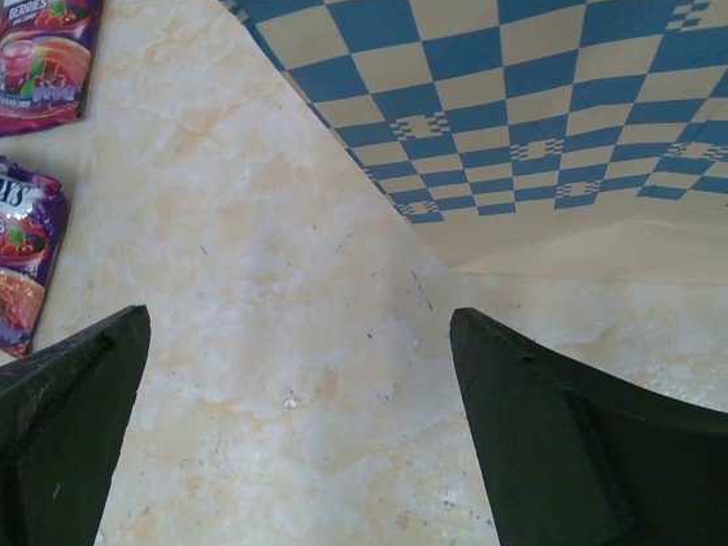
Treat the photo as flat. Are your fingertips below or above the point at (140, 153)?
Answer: Below
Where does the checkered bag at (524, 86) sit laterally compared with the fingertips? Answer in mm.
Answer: Right: 42 mm
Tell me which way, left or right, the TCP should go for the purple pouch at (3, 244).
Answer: Left
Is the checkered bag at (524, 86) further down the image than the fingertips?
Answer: No
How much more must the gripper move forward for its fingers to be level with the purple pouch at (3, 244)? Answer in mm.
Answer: 179 mm
